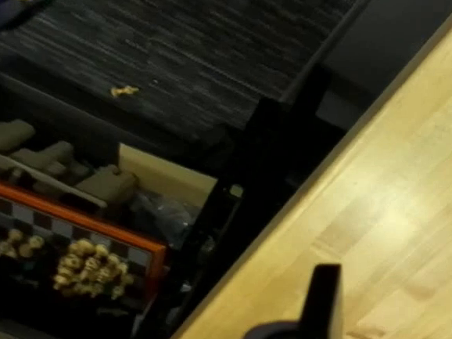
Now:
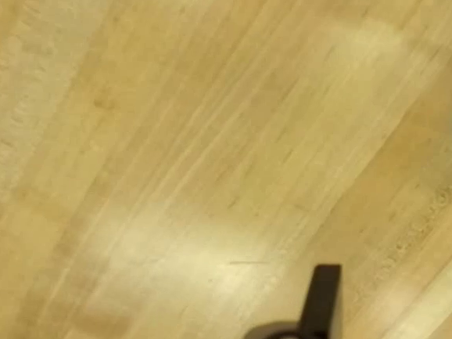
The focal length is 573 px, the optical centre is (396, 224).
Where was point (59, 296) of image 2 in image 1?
[398, 268]
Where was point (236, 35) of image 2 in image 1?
out of view
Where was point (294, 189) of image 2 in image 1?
out of view
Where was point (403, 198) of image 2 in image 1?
out of view
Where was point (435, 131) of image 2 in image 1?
out of view
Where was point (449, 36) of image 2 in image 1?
out of view
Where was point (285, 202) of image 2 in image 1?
out of view
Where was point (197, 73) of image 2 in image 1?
out of view
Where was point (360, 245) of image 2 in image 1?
out of view
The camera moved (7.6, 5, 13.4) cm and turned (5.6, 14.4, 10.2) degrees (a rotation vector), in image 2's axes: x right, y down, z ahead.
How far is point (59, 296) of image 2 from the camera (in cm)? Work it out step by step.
In image 1: (398, 268)
Lens distortion: small
With the camera's turn undone = (398, 268) rotated by (-5.6, -14.4, -10.2) degrees = (264, 339)
Disparity in x = 264 - 59 = 205 px
Pixels from centre = 264 - 396 = -132 px
Depth = (focal length · move right - pixels from centre · move ahead) / disparity = (573 · 7.6 - (-132) · 13.4) / 205 = (4354.8 - (-1768.8)) / 205 = 6123.6 / 205 = 29.9 cm
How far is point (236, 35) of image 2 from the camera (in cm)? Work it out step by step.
In image 1: out of view, so can't triangulate
Depth ≈ 24.6 cm
